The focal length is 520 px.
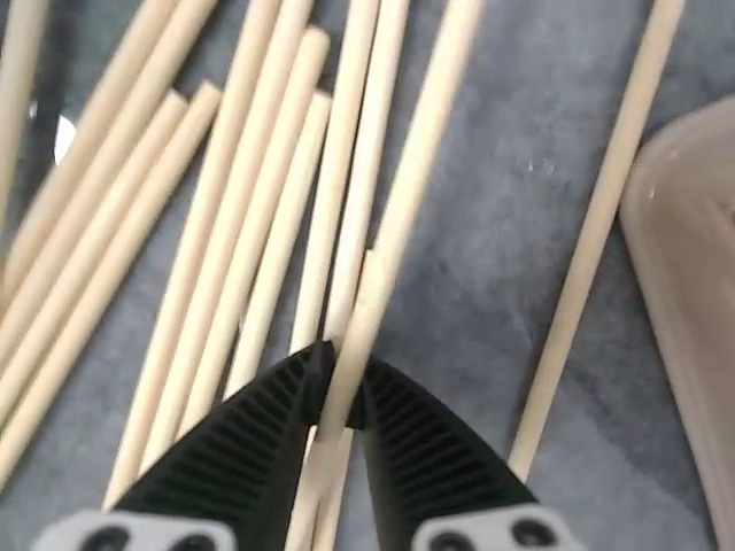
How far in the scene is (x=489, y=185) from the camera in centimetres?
11.7

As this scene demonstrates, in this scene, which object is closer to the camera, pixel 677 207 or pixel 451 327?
pixel 677 207

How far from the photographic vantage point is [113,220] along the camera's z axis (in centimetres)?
10.9

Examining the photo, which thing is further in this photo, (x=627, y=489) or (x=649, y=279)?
(x=627, y=489)

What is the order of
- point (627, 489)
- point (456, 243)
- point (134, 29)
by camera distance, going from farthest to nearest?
point (627, 489), point (456, 243), point (134, 29)

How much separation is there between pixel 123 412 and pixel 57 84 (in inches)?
2.99

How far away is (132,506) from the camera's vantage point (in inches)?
3.15

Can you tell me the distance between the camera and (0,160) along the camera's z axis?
0.11 meters

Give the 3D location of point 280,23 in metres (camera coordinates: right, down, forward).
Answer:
(-0.019, -0.050, 0.102)

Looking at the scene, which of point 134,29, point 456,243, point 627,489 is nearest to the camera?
point 134,29

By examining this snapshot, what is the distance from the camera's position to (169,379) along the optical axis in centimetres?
12.2

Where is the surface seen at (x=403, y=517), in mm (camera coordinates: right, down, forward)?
(4, 38, 81)

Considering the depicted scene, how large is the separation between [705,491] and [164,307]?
0.15m

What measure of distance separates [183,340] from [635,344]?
11.0cm

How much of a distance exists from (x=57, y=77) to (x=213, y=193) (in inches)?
1.48

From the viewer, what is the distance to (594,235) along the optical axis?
11.8cm

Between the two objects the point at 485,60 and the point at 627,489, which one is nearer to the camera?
the point at 485,60

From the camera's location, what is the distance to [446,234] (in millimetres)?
120

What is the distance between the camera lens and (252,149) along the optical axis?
0.11 m

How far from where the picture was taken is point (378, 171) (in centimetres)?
11.4

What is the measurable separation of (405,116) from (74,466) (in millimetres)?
119

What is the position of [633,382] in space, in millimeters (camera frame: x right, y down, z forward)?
(66, 28, 135)
